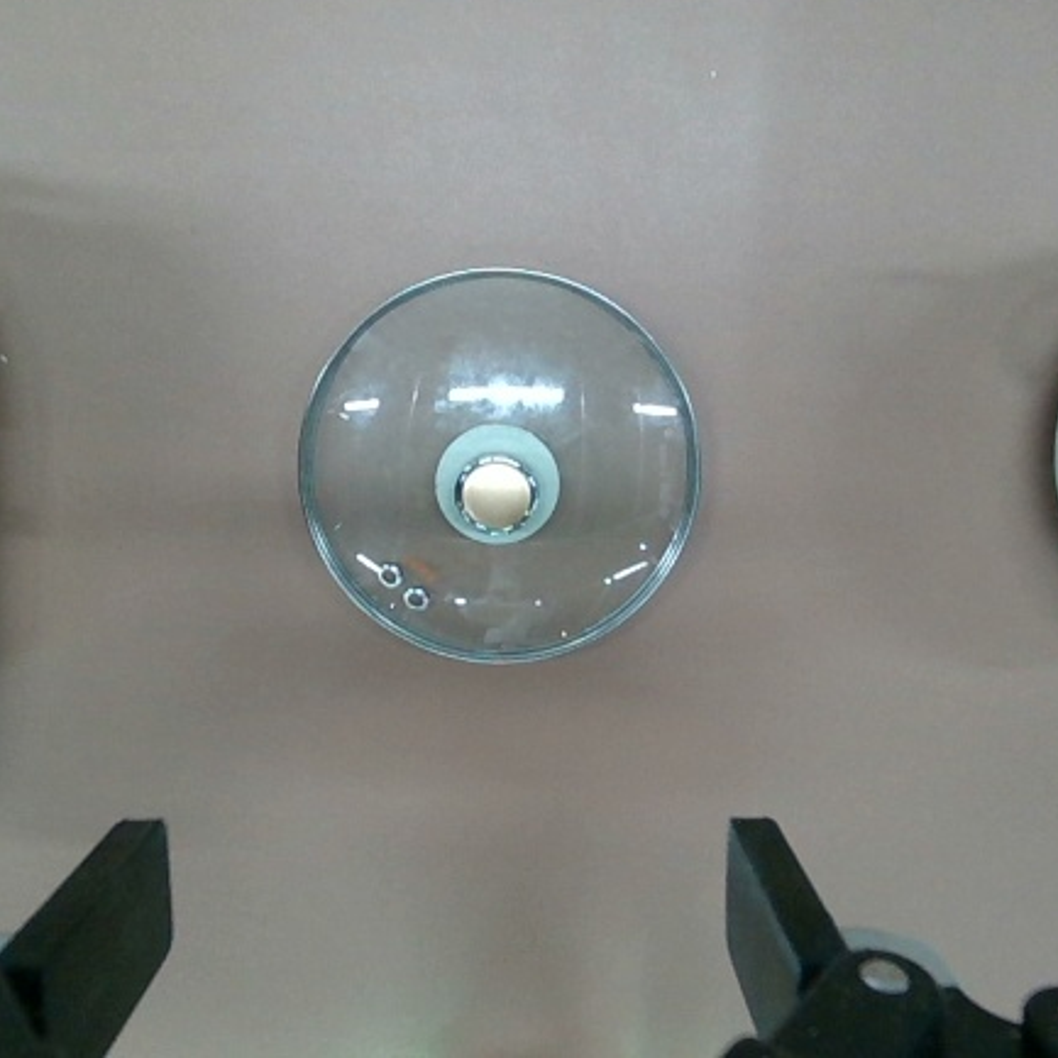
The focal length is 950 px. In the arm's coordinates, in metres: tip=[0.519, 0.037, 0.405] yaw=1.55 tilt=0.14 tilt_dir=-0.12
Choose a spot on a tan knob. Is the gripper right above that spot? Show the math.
Tan knob: pixel (494, 489)
Spot straight below the gripper: (501, 443)
Offset right in the picture ≈ -0.004 m
Offset up in the picture ≈ -0.021 m
Picture right, in the arm's axes = (cos(yaw), sin(yaw)) = (cos(1.55), sin(1.55)) = (0.021, 1.000)
Picture up, in the arm's axes = (-sin(yaw), cos(yaw)) = (-1.000, 0.021)
Move = offset right × picture right + offset up × picture up = -0.004 × (0.021, 1.000) + (-0.021) × (-1.000, 0.021) = (0.021, -0.004) m
New position = tip + move = (0.519, 0.037) + (0.021, -0.004) = (0.540, 0.033) m
Distance to move = √(0.021² + (-0.004)²) = 0.021 m
Lined up (within 0.02 m)? 0.021 ≥ 0.02, so no
